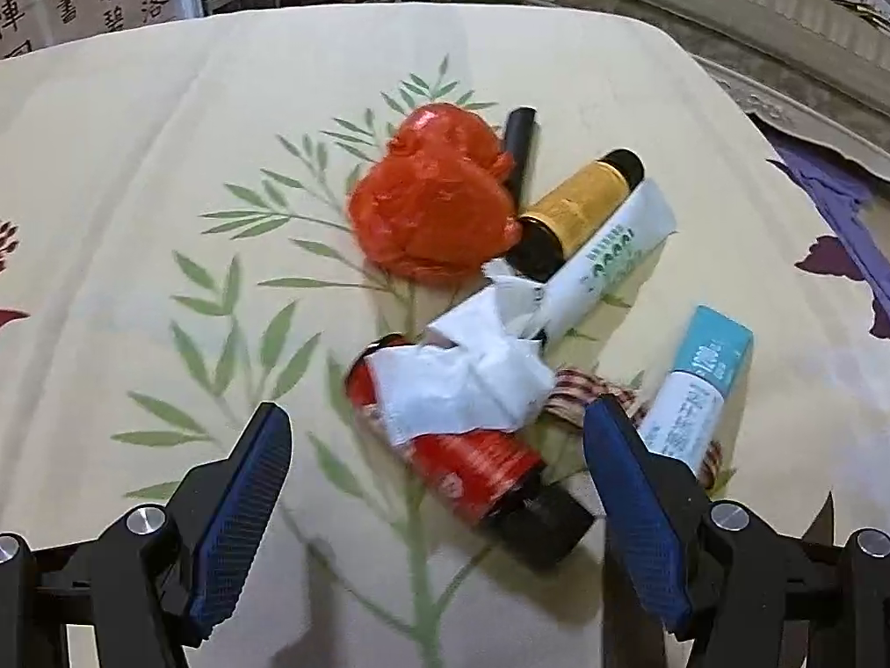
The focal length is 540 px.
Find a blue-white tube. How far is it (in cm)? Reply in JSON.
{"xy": [702, 389], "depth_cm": 13.4}
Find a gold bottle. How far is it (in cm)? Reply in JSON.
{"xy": [579, 205], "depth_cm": 18.1}
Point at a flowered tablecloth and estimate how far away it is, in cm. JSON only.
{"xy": [34, 178], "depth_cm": 21.2}
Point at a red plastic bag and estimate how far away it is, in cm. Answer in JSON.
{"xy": [430, 205], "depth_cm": 15.6}
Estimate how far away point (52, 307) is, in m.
0.16
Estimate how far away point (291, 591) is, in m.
0.11
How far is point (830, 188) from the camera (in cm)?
128.8
